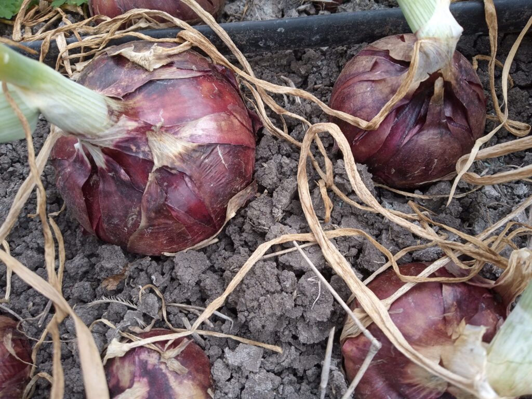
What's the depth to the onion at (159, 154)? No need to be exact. 0.27 m.
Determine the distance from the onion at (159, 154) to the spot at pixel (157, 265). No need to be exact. 0.08 m.
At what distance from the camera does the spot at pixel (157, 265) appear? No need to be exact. 0.32 m.
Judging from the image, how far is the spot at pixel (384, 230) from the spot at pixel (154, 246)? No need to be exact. 0.12 m.
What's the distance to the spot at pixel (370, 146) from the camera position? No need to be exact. 0.31 m.
